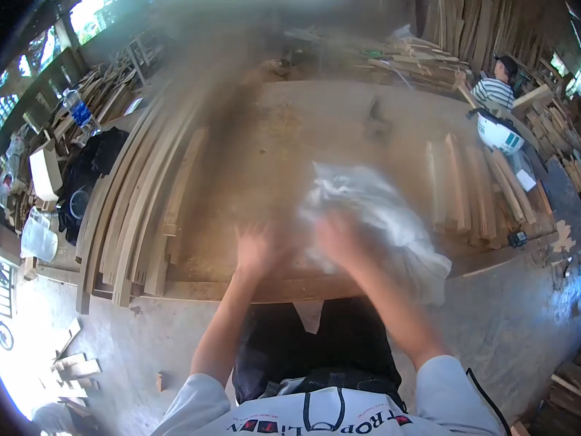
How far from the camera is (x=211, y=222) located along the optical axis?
0.523 metres

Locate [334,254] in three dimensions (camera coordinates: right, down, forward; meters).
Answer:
(0.087, 0.072, 0.434)

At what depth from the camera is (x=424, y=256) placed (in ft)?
1.320

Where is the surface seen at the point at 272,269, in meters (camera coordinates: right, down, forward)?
(-0.039, 0.108, 0.462)

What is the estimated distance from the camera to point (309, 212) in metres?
0.484

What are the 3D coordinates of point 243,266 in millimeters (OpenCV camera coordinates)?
(-94, 95, 431)

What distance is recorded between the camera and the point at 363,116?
64.9cm

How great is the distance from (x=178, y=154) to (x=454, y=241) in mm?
764

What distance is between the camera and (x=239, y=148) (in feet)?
2.008

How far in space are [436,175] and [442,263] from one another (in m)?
0.267

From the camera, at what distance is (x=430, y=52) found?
161.4 cm

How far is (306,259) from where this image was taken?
1.568 ft

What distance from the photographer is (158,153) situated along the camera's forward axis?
1.754 feet

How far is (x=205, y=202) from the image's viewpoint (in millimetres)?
547

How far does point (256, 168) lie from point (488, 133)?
830 millimetres

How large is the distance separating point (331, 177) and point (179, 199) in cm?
36.6
